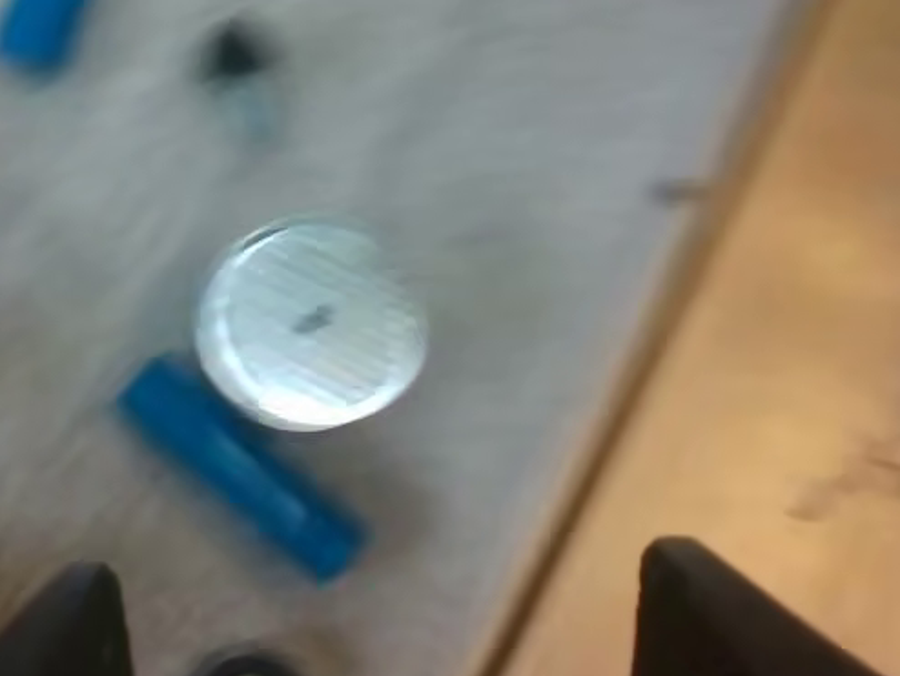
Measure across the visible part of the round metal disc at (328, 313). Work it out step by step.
True size ≈ 4.7 cm
Endpoints: (217, 386), (394, 271)
Size in pixels = √((394 − 217)² + (386 − 271)²) = 211 px
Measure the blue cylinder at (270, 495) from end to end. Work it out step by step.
True size ≈ 6.4 cm
Endpoints: (137, 377), (348, 565)
Size in pixels = √((348 − 137)² + (565 − 377)²) = 283 px
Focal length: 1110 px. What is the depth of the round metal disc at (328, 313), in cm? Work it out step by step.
Distance from the camera = focal length × true size ÷ size in pixels = 1110 × 4.7 ÷ 211 = 24.7 cm
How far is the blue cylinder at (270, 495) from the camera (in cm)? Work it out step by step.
Distance from the camera = focal length × true size ÷ size in pixels = 1110 × 6.4 ÷ 283 = 25.1 cm
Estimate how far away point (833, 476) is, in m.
0.28
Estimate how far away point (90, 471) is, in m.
0.26
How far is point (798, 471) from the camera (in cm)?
28.3
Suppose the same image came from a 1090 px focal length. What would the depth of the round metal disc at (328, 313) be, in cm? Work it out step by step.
Distance from the camera = focal length × true size ÷ size in pixels = 1090 × 4.7 ÷ 211 = 24.3 cm
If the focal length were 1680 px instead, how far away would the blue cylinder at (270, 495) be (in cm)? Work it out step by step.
Distance from the camera = focal length × true size ÷ size in pixels = 1680 × 6.4 ÷ 283 = 38.0 cm
